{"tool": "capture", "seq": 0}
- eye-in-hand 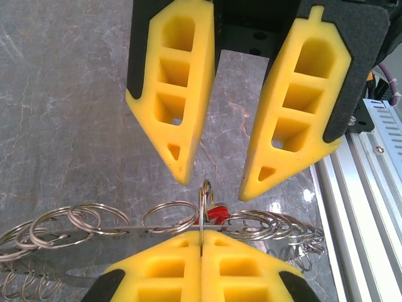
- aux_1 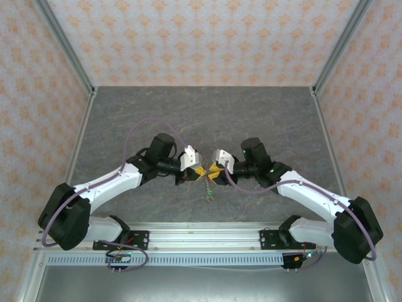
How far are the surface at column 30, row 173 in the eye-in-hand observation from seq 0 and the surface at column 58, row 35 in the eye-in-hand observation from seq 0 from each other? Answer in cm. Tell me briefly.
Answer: Roughly 26.6 centimeters.
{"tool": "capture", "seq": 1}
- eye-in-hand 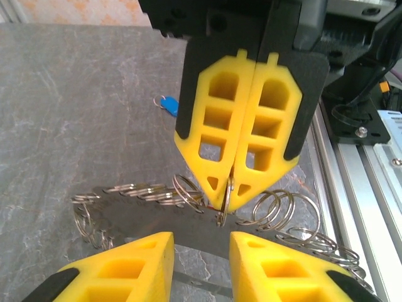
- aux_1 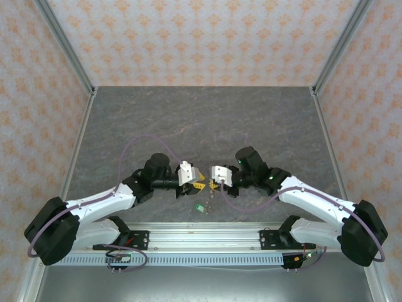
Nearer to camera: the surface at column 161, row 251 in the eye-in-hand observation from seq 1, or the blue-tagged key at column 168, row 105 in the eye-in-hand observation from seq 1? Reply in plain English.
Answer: Should be the surface at column 161, row 251 in the eye-in-hand observation from seq 1.
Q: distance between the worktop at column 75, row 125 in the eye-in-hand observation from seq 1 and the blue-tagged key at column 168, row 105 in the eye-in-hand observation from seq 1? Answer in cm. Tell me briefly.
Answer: They're about 13.6 centimeters apart.
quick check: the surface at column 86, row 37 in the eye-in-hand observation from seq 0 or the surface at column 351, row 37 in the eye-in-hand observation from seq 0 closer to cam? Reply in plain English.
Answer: The surface at column 351, row 37 in the eye-in-hand observation from seq 0, by the look of it.
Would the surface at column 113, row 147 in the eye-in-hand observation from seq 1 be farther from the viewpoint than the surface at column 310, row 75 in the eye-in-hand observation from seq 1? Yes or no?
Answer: yes
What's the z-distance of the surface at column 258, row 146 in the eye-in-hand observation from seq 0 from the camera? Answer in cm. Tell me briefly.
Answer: 8.4 centimeters from the camera.
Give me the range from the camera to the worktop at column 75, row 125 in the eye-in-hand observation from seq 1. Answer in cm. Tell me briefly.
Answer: 35.1 centimeters or so.
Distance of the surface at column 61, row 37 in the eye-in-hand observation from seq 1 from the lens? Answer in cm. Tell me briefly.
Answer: I'd say 55.2 centimeters.
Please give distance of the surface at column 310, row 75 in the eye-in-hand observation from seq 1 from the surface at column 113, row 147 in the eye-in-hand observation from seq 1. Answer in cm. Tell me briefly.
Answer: approx 27.7 centimeters
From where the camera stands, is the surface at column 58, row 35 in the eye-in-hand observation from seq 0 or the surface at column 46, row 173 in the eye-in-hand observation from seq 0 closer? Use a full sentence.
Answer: The surface at column 46, row 173 in the eye-in-hand observation from seq 0 is closer to the camera.
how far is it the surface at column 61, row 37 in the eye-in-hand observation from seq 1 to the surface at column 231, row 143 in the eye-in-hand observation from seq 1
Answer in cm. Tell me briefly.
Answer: approx 61.2 centimeters
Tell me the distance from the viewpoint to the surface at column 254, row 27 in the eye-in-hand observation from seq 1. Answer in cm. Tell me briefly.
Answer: Around 8.9 centimeters.
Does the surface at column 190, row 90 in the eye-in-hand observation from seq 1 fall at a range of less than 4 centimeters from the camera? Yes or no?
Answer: no
